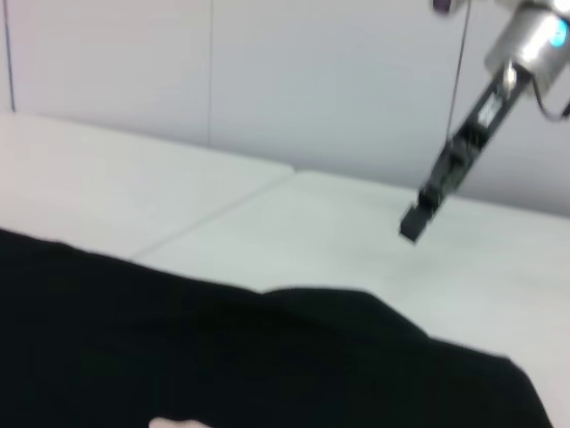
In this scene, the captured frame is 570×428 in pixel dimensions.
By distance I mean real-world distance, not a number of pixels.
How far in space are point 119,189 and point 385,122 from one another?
0.379 meters

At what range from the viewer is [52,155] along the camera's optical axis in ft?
2.883

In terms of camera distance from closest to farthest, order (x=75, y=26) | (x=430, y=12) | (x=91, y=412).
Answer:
(x=91, y=412)
(x=430, y=12)
(x=75, y=26)

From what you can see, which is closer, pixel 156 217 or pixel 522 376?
pixel 522 376

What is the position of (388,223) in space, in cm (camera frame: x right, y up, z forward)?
(12.2, -1.2, 74.4)

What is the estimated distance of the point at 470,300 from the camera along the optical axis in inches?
22.19

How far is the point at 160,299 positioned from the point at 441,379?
22.6cm

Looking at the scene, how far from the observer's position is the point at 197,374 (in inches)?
16.38

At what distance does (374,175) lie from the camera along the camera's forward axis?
0.925 meters

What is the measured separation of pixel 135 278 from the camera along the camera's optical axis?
54.2 centimetres

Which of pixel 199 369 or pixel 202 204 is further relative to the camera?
pixel 202 204

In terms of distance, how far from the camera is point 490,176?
86.7 cm

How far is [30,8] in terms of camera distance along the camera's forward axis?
102.1 cm

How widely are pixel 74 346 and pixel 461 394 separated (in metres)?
0.265

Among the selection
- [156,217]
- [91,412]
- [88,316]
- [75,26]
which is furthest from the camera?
[75,26]

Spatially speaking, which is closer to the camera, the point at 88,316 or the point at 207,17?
the point at 88,316

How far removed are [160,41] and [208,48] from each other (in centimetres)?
7.9

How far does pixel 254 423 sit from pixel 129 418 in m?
0.074

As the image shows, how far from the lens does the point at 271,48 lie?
3.026 ft

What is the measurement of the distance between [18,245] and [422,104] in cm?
55.1

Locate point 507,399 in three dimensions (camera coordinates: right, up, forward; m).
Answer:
(0.143, -0.120, 0.411)

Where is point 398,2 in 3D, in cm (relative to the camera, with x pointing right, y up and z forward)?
(14.8, 27.7, 84.6)

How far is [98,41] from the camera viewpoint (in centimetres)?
100.6
